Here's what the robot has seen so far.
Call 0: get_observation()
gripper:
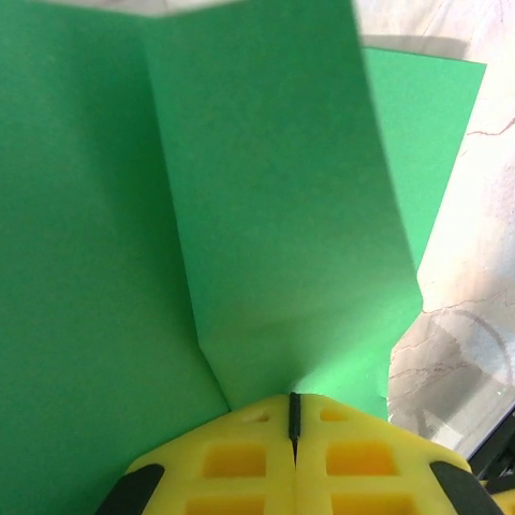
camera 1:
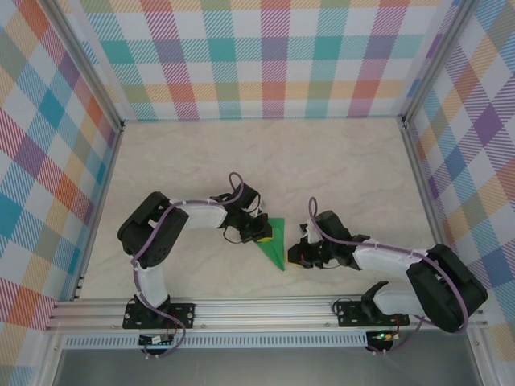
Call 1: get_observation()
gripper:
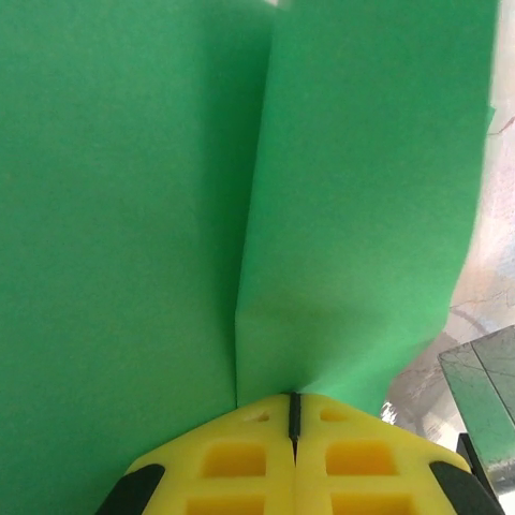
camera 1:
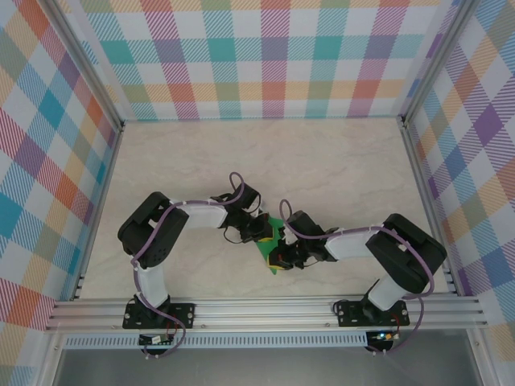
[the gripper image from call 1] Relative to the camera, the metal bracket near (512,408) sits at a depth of 87 mm.
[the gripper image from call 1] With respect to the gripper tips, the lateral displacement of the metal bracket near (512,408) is 45 mm to the right.
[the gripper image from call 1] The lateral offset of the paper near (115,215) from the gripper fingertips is 22 mm to the left.
